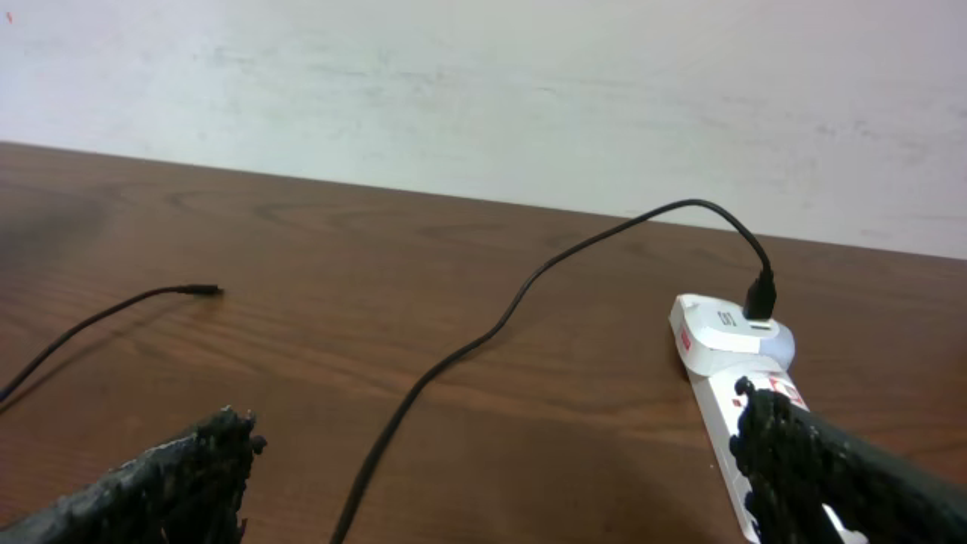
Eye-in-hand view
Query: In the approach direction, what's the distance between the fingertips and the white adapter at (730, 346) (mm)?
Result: 191 mm
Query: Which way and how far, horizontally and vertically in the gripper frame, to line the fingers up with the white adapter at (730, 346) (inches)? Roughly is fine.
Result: right by 6 in / down by 4 in
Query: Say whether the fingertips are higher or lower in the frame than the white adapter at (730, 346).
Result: lower
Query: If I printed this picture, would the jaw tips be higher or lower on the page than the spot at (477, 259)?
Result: lower
